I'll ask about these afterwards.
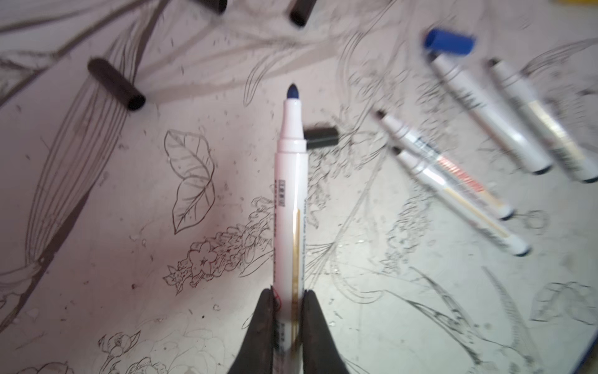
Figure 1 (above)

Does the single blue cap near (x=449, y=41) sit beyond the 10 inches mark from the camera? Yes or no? No.
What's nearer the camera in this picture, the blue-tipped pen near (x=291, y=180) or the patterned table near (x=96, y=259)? the blue-tipped pen
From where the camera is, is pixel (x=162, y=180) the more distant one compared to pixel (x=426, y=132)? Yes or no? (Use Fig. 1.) No.
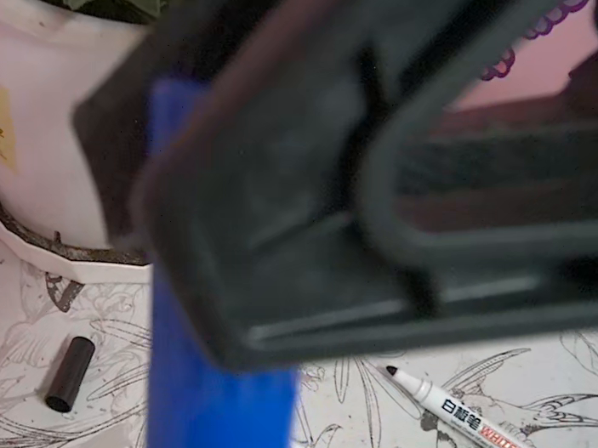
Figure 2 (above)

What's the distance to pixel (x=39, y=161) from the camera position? 10.6 inches.
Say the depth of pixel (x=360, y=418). Depth: 12.4 inches.
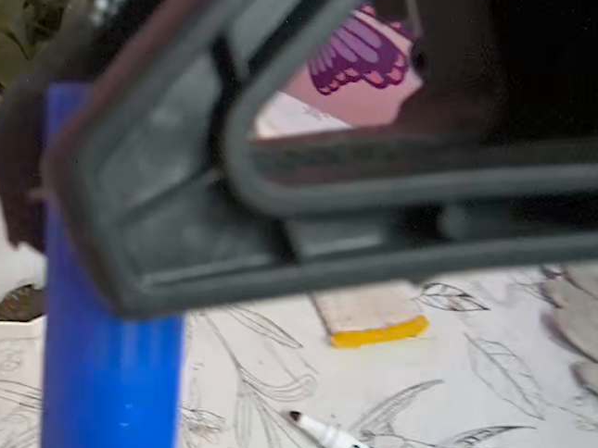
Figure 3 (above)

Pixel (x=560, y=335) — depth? Maybe 19.9 inches.
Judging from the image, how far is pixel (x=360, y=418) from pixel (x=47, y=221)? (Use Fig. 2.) Roughly 7.8 inches.
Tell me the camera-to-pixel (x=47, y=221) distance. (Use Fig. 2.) Estimated at 11.8 inches.
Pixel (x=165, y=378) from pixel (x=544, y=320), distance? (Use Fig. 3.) Close to 19.2 inches.
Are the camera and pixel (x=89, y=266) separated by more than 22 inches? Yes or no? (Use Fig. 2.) No.
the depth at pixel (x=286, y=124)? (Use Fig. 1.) 3.1 inches.
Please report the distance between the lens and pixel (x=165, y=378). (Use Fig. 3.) It's about 2.2 inches away.
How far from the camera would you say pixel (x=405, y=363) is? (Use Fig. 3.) I'd estimate 16.7 inches.
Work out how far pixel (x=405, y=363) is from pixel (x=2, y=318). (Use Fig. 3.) 9.7 inches or so.
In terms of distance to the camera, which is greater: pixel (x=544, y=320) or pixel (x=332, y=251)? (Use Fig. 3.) Looks like pixel (x=544, y=320).
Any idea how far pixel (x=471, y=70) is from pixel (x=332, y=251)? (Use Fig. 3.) Approximately 1.8 inches.
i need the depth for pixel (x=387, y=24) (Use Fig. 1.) About 6.7 inches from the camera.
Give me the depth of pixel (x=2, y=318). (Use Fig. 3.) That's 12.2 inches.
